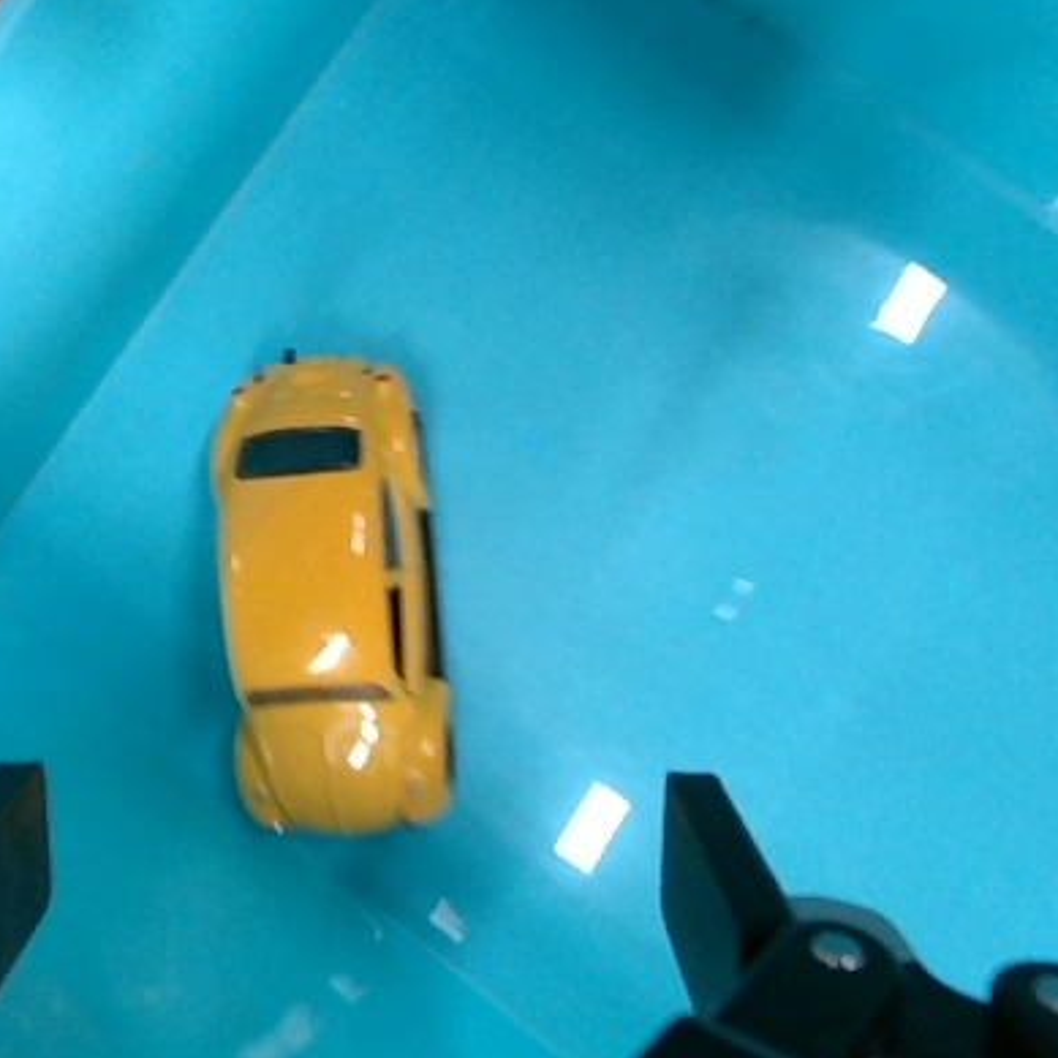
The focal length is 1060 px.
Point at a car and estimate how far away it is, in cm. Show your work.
Pixel: (333, 591)
Endpoints: (308, 358), (351, 832)
Size in the image = √((351 - 308)² + (832 - 358)²) = 476 px
Physical size ≈ 10.1 cm
Depth = focal length × physical size / size in the image = 1060 × 10.1 / 476 = 22.5 cm
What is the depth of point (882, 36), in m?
0.214
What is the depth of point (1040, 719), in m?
0.229
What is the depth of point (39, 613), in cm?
25.1
